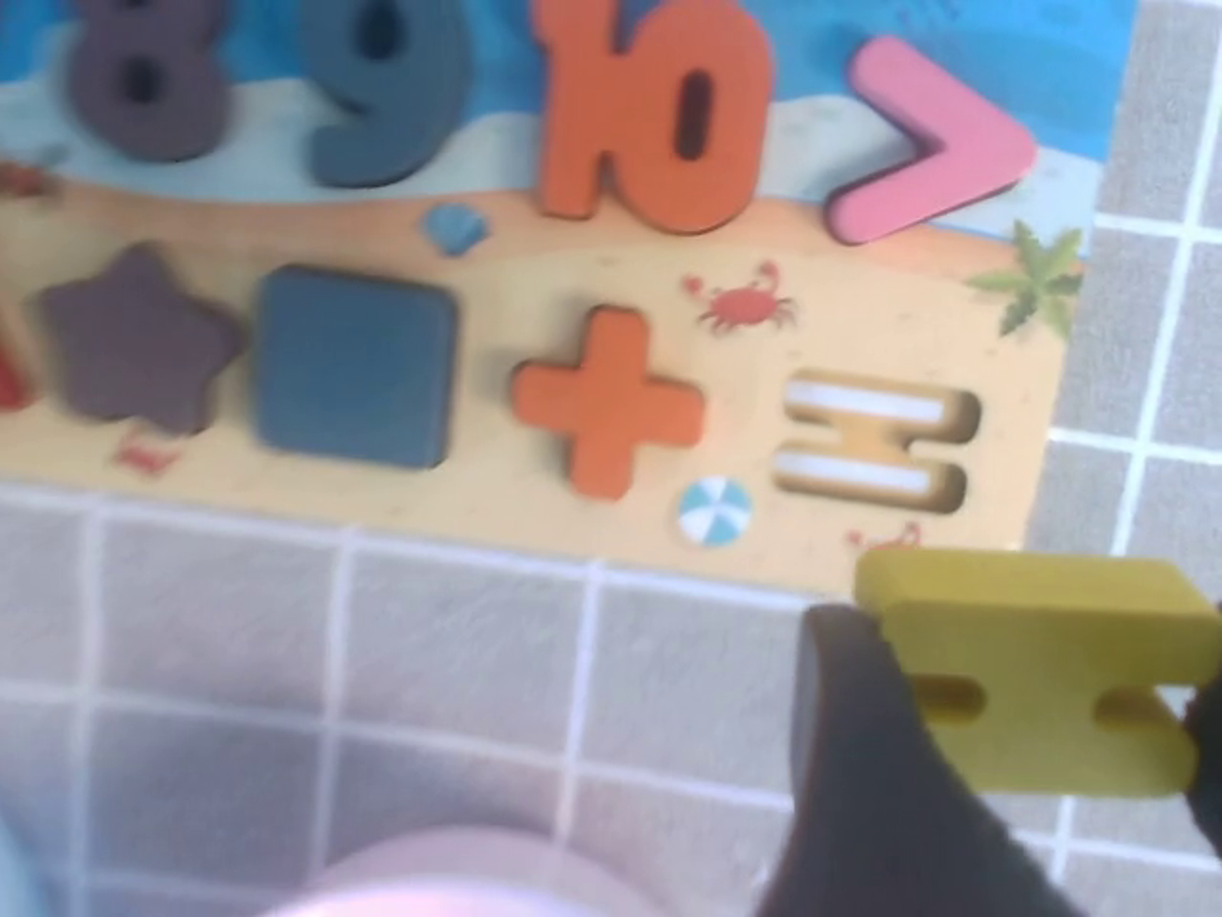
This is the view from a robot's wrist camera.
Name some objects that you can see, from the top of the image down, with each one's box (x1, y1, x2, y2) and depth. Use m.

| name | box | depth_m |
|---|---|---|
| orange number ten block | [533, 0, 775, 233] | 0.196 |
| pink arrow-shaped block | [827, 36, 1039, 245] | 0.194 |
| wooden puzzle board | [0, 183, 1064, 590] | 0.207 |
| light blue object | [424, 203, 491, 258] | 0.206 |
| purple star block | [40, 245, 244, 436] | 0.208 |
| blue square block | [254, 266, 458, 468] | 0.204 |
| orange plus sign block | [512, 306, 705, 501] | 0.206 |
| light blue object | [680, 478, 752, 546] | 0.216 |
| orange number ten block | [855, 550, 1222, 797] | 0.114 |

